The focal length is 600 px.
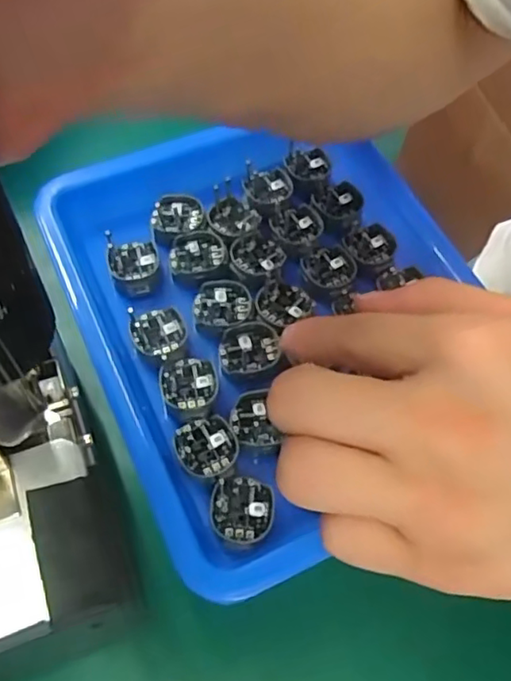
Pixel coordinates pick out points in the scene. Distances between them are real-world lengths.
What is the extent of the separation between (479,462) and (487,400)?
0.056ft

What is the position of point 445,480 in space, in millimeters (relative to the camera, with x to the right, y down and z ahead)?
(52, 39, 165)

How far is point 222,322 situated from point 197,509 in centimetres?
8.6

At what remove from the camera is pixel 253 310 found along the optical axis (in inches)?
11.10

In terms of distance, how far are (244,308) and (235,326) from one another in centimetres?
1.2

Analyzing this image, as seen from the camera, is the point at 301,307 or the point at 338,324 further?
the point at 301,307

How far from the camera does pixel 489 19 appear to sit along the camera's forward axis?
0.250m

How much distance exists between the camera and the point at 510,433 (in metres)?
0.163

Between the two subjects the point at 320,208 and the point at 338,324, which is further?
the point at 320,208

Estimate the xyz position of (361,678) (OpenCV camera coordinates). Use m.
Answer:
(0.040, 0.128, 0.226)

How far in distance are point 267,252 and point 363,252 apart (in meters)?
0.048

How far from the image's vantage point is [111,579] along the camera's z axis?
158 millimetres

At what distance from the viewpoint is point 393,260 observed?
11.67 inches

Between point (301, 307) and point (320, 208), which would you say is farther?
point (320, 208)

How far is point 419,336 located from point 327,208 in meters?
0.149

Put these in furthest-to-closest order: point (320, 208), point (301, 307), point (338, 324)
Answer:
point (320, 208) → point (301, 307) → point (338, 324)

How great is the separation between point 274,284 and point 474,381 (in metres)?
0.136

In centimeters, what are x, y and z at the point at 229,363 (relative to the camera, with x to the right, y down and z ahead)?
(-1.1, 1.1, 27.0)

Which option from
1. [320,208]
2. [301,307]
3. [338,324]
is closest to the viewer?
[338,324]

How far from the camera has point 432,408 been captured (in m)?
0.170

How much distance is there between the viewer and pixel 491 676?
22.3 centimetres

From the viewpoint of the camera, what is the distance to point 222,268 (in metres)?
0.292

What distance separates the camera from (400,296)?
221 mm
